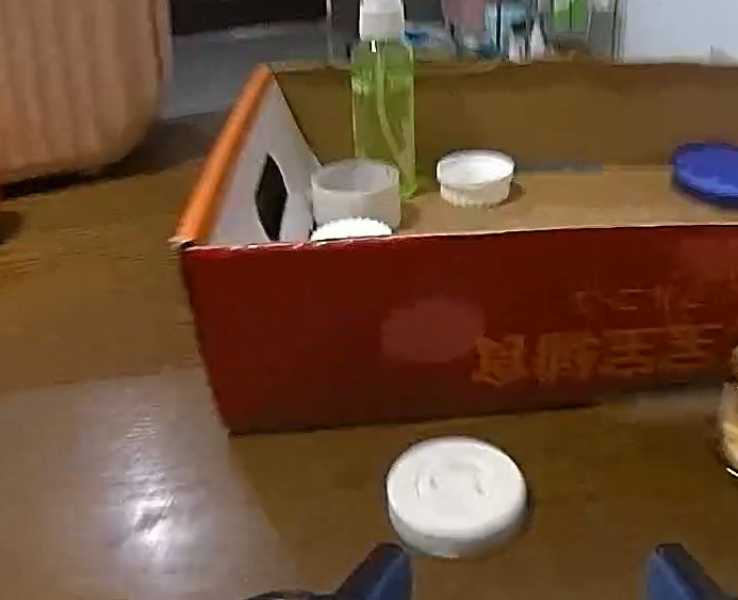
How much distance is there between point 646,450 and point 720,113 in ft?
0.91

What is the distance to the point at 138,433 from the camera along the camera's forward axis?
0.28m

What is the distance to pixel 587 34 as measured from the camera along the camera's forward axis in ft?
6.35

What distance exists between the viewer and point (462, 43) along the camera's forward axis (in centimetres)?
264.1

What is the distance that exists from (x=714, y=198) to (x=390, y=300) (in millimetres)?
244

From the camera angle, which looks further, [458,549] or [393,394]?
[393,394]

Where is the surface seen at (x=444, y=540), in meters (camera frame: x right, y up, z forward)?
(0.020, -0.066, 0.213)

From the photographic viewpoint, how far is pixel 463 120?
0.44 meters

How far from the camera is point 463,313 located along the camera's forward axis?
24.3cm

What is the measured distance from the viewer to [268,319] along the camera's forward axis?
243mm

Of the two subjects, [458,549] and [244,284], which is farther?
[244,284]

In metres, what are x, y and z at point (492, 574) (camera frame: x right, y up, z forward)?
(0.032, -0.075, 0.207)

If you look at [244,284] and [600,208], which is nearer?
[244,284]

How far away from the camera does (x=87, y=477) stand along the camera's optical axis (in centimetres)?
25.6

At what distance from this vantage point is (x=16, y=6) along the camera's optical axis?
427mm

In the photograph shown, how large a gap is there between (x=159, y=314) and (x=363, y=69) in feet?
0.52

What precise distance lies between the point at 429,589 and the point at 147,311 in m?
0.20

